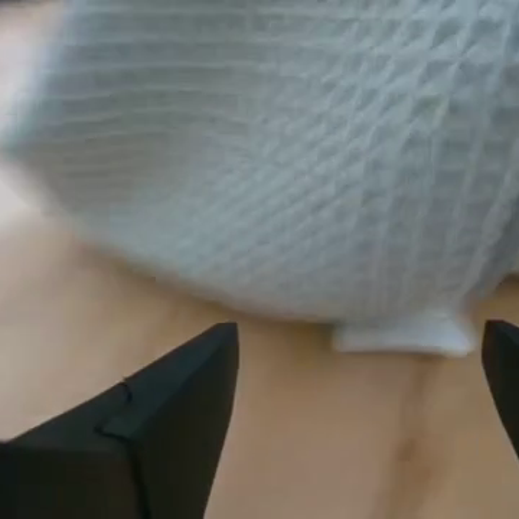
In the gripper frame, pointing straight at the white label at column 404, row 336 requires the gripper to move down.
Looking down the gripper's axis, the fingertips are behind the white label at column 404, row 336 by 2.1 inches.
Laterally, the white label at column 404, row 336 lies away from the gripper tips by 0.8 inches to the right.
